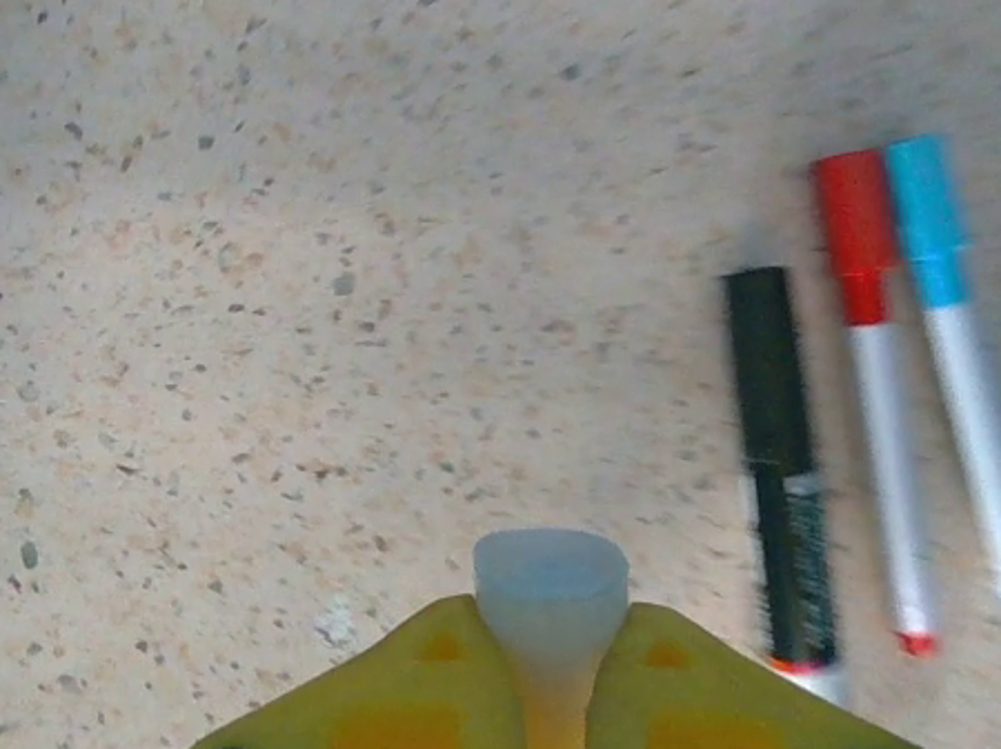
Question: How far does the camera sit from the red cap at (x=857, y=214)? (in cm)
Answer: 17.0 cm.

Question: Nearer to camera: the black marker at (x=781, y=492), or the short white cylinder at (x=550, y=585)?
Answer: The short white cylinder.

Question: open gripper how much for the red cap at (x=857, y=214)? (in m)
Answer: 0.013 m.

